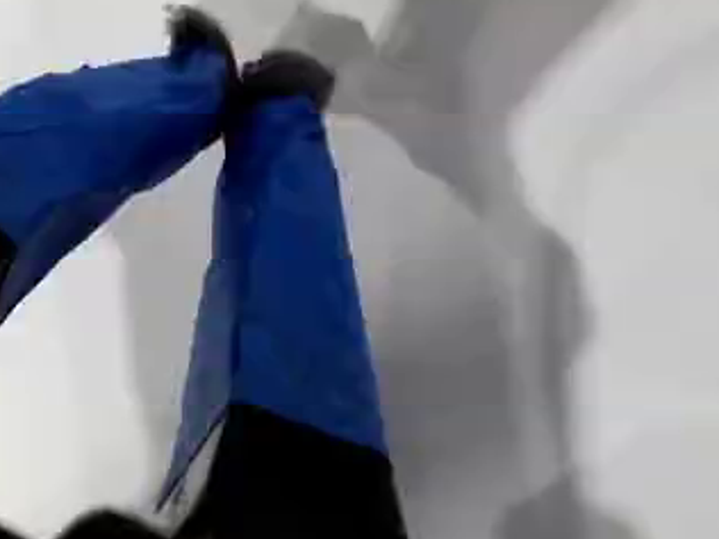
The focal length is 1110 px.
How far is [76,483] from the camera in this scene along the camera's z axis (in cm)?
21.7

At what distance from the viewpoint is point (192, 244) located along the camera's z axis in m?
0.191

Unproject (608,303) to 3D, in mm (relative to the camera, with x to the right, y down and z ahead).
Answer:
(36, 5, 169)

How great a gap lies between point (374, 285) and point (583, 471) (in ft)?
0.139

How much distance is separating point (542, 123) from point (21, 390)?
114mm

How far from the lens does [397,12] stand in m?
0.166

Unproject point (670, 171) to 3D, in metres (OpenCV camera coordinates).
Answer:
(0.043, -0.014, 0.160)

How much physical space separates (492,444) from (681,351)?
3.3cm

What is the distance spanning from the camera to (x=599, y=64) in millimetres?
159

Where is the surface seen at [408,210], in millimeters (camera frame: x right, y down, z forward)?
(8, -9, 175)

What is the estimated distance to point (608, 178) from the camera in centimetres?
16.4

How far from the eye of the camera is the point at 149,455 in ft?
0.685

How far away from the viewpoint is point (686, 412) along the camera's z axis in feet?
0.560

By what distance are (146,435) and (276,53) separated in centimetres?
7.8

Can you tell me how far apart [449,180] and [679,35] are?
3.8 centimetres

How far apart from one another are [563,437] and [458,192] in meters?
0.041

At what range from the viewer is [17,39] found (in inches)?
7.48

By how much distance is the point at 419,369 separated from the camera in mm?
183
